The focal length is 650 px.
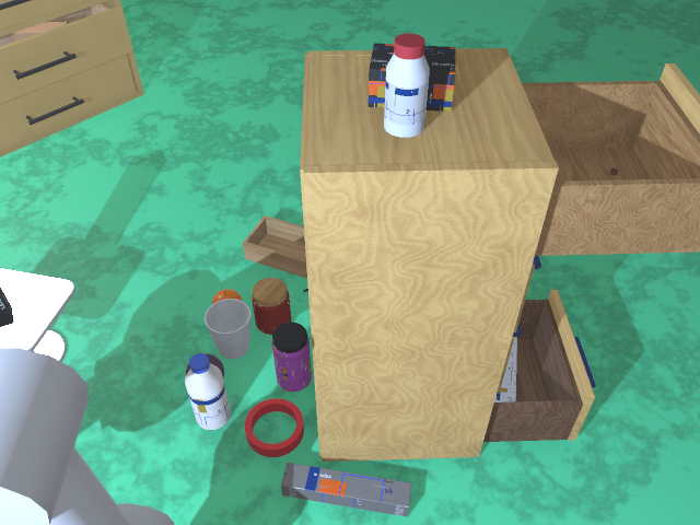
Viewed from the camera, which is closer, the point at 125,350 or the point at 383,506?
the point at 383,506

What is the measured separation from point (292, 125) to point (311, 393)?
86.4 centimetres

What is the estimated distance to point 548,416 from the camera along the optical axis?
101.8 centimetres

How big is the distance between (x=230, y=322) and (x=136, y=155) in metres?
0.669

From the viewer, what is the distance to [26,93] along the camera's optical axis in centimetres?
161.5

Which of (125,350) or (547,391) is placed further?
(125,350)

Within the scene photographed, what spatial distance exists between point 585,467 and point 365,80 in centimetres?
71.1

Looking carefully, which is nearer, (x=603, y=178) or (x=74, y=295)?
(x=603, y=178)

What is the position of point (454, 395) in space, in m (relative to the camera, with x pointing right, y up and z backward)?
(0.150, -0.191, -0.933)

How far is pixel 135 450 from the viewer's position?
1.072 meters

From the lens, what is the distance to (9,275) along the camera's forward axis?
1170 mm

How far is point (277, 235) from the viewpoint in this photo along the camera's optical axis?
1.441m

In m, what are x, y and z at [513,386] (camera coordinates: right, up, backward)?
(0.276, -0.210, -1.098)

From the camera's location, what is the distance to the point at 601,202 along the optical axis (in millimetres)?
714

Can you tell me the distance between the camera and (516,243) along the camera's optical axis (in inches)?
28.54

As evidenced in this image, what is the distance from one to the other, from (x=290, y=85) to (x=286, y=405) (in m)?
1.112

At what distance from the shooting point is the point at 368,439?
1.011 metres
